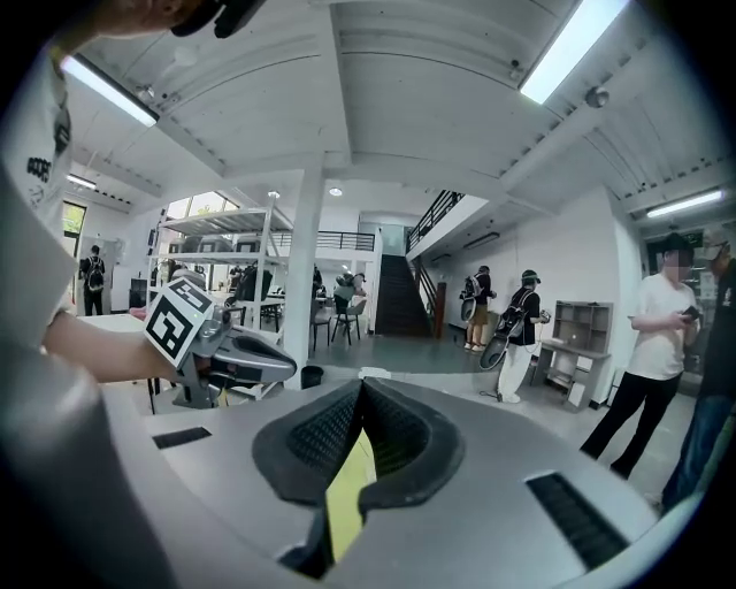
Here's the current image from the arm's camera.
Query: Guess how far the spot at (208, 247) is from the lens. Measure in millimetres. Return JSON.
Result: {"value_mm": 1520}
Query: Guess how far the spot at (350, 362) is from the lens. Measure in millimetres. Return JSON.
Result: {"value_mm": 2175}
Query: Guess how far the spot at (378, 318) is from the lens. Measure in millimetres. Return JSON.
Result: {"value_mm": 3957}
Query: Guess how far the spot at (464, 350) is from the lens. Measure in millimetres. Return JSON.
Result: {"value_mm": 2941}
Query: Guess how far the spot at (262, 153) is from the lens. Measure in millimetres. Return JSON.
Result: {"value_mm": 1758}
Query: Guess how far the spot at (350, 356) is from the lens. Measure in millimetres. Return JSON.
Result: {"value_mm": 2402}
